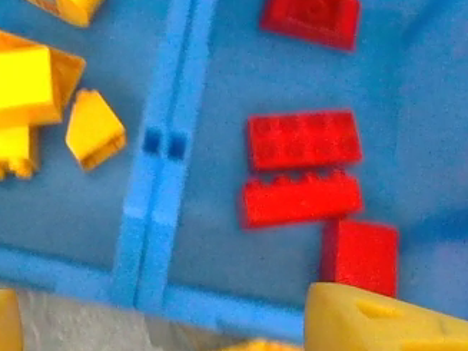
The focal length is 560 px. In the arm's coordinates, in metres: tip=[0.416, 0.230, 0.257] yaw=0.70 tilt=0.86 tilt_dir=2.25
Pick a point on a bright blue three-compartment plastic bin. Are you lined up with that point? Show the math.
Bright blue three-compartment plastic bin: pixel (171, 133)
Where the gripper would land if lowered vertically: (154, 338)
Gap right in the image ≈ 0.007 m
Gap up in the image ≈ 0.077 m
Image right, in the arm's axes = (cos(yaw), sin(yaw)) = (cos(0.70), sin(0.70)) = (0.765, 0.644)
Image up, in the arm's axes = (-sin(yaw), cos(yaw)) = (-0.644, 0.765)
Move = gap right · image right + gap up · image up = 0.007 · (0.765, 0.644) + 0.077 · (-0.644, 0.765) = (-0.044, 0.063) m
New position = tip + move = (0.416, 0.230) + (-0.044, 0.063) = (0.372, 0.293) m
Length of the move = √((-0.044)² + 0.063²) = 0.077 m
Lined up (within 0.02 m)? 0.077 ≥ 0.02, so no
